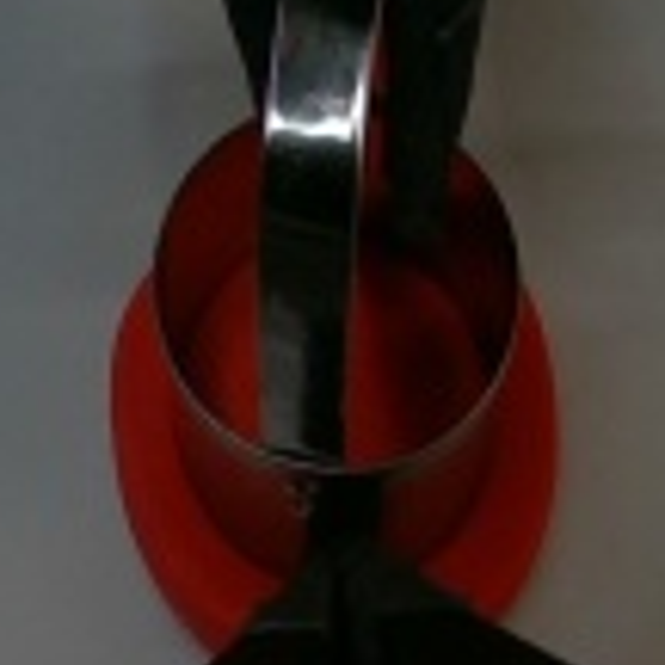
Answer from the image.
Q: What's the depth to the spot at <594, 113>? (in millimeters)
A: 214 mm
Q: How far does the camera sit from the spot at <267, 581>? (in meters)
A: 0.14 m
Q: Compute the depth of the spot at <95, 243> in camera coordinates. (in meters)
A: 0.19 m
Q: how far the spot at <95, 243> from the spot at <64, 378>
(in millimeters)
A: 25 mm
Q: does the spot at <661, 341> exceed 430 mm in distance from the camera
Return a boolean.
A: false
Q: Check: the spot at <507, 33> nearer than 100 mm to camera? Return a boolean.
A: false
